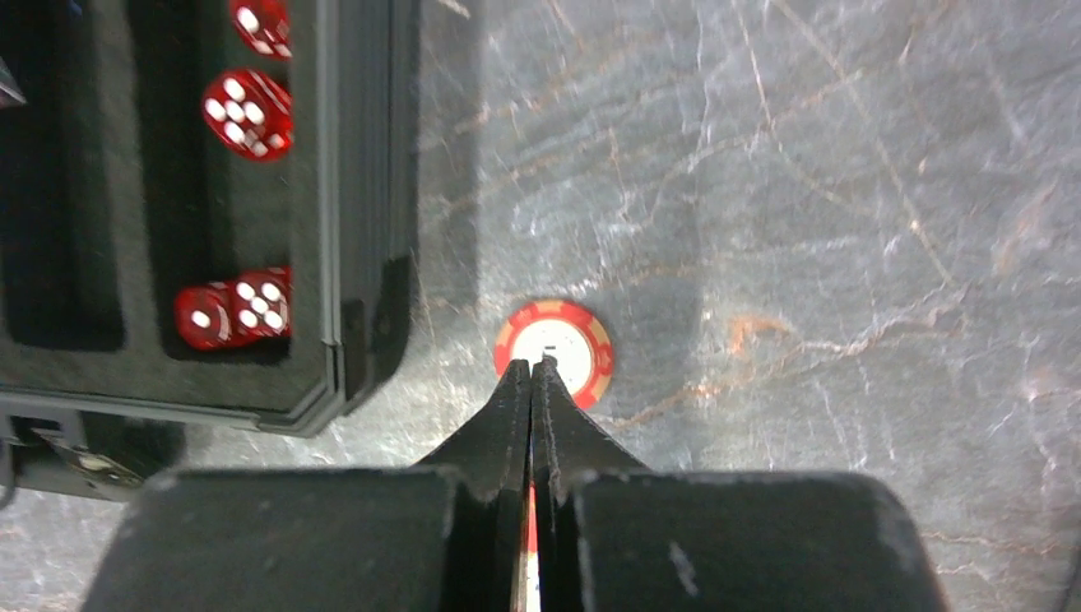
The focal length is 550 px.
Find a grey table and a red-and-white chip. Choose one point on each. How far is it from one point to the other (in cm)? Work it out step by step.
Grey table: at (829, 256), depth ≈ 16.4 cm
Red-and-white chip: at (561, 344), depth ≈ 18.0 cm
Difference across the image ≈ 8.4 cm
Depth difference = 18.0 − 16.4 = 1.6 cm
Total distance = √(difference across the image² + depth difference²) = √(8.4² + 1.6²) = 8.6 cm
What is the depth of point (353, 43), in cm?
13.7
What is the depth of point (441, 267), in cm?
18.8
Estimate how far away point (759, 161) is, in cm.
16.4
